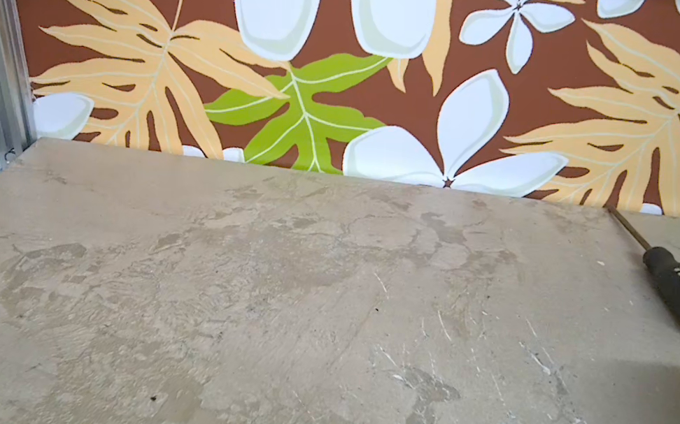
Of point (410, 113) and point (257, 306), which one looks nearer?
point (257, 306)

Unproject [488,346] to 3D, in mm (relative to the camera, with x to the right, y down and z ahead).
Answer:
(92, 82, 316)

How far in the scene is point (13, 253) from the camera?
0.298 m

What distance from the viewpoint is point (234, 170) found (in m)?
0.455

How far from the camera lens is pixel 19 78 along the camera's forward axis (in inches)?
17.21

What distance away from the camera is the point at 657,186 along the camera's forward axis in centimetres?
56.1

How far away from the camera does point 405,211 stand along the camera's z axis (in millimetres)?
446

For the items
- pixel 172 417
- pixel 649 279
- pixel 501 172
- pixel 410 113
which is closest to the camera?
pixel 172 417

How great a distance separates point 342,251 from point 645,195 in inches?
14.73

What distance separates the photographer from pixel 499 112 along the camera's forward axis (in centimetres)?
50.8

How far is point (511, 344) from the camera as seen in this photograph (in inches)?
12.72

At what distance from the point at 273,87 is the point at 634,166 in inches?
15.03

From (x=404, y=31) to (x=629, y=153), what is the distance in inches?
10.47

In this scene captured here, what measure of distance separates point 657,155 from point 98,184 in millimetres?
553

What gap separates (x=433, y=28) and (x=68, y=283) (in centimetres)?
37.6

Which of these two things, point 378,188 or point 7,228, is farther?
point 378,188

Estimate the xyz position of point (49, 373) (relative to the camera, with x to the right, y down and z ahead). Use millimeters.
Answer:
(-158, 82, 229)

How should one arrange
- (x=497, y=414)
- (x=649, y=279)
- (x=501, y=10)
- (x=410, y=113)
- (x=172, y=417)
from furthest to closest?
1. (x=410, y=113)
2. (x=501, y=10)
3. (x=649, y=279)
4. (x=497, y=414)
5. (x=172, y=417)

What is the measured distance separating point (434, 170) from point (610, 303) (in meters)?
0.209

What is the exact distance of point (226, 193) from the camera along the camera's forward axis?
1.365 feet

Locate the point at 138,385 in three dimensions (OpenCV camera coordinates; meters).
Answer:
(-0.109, 0.088, 0.235)

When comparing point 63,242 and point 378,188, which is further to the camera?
point 378,188

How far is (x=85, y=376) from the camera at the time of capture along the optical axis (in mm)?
232
